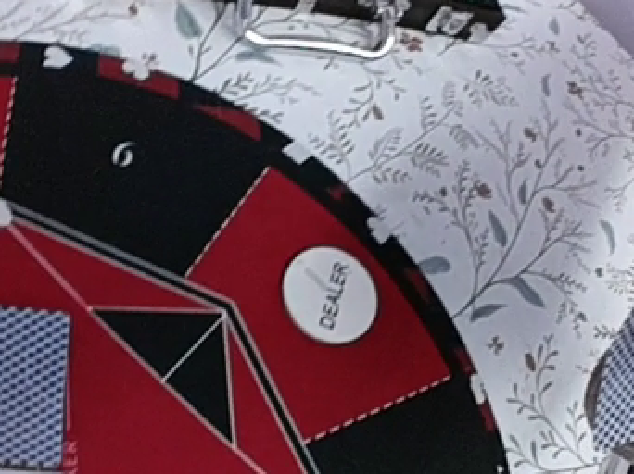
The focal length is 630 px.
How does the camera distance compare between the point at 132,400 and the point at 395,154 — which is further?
the point at 395,154

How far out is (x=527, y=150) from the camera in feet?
1.361

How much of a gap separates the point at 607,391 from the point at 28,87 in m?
0.280

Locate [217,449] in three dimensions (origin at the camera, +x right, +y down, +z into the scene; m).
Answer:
(-0.040, 0.085, 0.242)

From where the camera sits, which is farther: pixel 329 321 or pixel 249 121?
pixel 249 121

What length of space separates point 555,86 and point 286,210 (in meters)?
0.284

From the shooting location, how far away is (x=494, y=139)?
0.404 metres

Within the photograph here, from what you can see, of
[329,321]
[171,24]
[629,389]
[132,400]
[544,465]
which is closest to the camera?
[629,389]

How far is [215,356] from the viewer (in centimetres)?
25.9

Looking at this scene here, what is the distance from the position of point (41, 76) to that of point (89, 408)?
0.163 meters

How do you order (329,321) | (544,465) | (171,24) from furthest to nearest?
(171,24), (544,465), (329,321)

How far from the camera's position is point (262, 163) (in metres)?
0.313

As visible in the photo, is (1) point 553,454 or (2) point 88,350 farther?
(1) point 553,454

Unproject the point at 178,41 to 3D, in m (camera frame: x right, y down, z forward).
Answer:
(-0.075, -0.108, 0.332)

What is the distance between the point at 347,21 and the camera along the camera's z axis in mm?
395

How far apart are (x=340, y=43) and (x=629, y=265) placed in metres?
0.251

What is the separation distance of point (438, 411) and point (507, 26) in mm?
332

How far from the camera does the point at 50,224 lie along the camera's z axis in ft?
0.835

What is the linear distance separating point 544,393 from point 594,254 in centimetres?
12.1

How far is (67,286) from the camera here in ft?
0.808

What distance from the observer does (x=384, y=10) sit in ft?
1.246

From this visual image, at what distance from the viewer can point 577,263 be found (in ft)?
1.269

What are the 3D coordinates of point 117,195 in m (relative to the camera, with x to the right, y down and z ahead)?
(-0.089, -0.020, 0.274)
